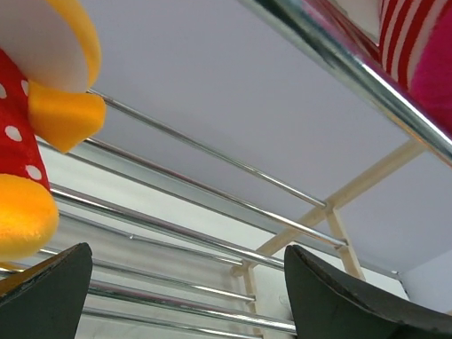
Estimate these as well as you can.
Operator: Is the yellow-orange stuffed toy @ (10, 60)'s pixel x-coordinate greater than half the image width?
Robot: No.
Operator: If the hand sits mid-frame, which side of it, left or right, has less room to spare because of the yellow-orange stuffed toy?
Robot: Left.
